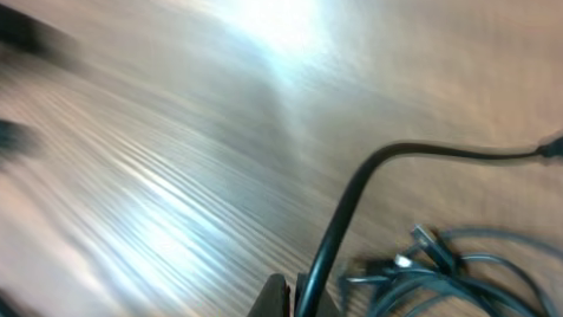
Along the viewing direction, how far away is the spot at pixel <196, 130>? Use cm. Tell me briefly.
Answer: Maybe 30.7 centimetres.
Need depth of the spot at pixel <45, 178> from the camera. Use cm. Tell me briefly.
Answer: Approximately 39.2 centimetres.
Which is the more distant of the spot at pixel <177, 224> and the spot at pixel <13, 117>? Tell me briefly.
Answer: That's the spot at pixel <13, 117>.
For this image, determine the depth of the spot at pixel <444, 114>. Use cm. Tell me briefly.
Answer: Approximately 22.6 centimetres.
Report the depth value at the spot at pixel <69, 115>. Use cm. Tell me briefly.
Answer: Approximately 37.4 centimetres.
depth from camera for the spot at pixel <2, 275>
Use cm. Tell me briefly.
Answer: It's roughly 42.9 centimetres from the lens.
